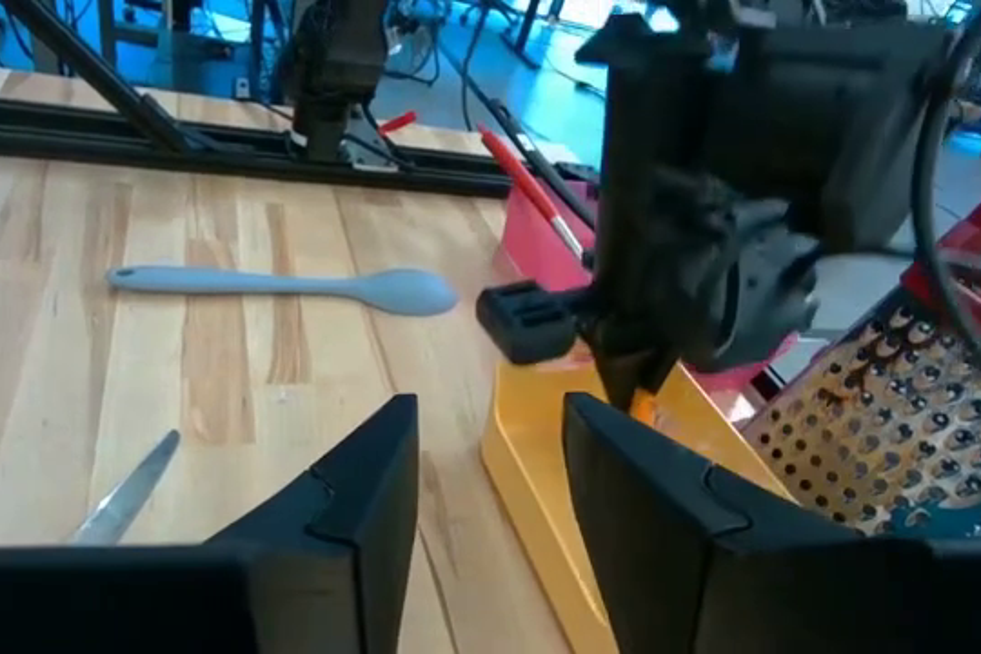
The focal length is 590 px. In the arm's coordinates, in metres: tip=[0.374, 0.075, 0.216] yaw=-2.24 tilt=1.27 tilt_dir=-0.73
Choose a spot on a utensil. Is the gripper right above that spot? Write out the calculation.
Utensil: pixel (406, 291)
Spot straight below the gripper: below the image
Error right in the image ≈ -0.001 m
Error up in the image ≈ 0.342 m
Image right, in the arm's axes = (cos(yaw), sin(yaw)) = (cos(-2.24), sin(-2.24)) = (-0.620, -0.784)
Image up, in the arm's axes = (-sin(yaw), cos(yaw)) = (0.784, -0.620)
Move = error right × image right + error up × image up = -0.001 × (-0.620, -0.784) + 0.342 × (0.784, -0.620) = (0.269, -0.211) m
New position = tip + move = (0.374, 0.075) + (0.269, -0.211) = (0.643, -0.136) m
Length of the move = √(0.269² + (-0.211)²) = 0.342 m
Lined up (within 0.02 m)? 0.342 ≥ 0.02, so no
